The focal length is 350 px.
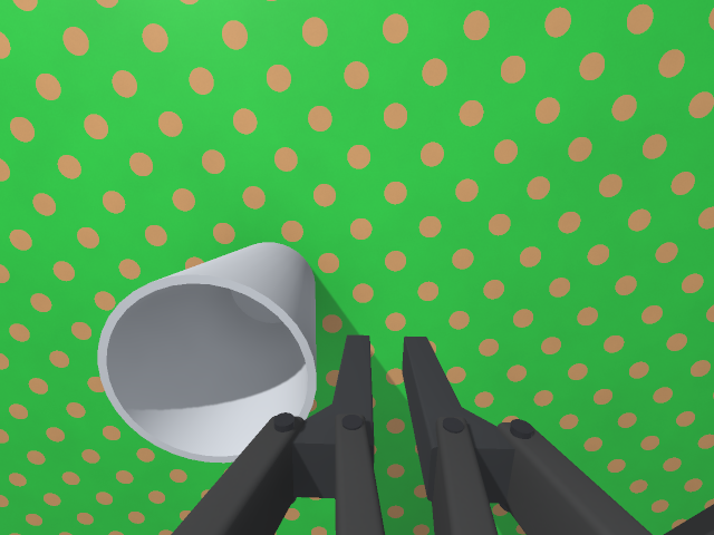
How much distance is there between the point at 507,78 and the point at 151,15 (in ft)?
0.583

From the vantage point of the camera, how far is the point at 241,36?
0.567 feet

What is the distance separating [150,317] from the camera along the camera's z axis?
137 mm

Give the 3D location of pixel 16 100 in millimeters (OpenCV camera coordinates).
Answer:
(-176, -86, 182)

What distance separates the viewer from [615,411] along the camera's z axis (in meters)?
0.238

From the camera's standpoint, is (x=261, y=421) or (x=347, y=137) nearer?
(x=261, y=421)

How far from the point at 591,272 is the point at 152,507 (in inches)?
13.67

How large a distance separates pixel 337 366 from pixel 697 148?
236 millimetres

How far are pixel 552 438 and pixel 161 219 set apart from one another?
291mm

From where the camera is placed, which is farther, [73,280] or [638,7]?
[73,280]

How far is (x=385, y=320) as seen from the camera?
0.715ft

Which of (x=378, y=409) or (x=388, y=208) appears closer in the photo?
(x=388, y=208)

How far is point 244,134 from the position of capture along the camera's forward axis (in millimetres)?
186

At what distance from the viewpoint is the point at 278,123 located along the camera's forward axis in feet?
0.606

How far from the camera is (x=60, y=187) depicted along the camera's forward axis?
19.5 cm

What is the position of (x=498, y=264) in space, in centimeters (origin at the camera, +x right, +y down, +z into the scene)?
(8.3, -0.2, 20.7)

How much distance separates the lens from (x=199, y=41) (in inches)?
6.84

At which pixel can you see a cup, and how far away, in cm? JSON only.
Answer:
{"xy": [214, 352], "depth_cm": 17.6}
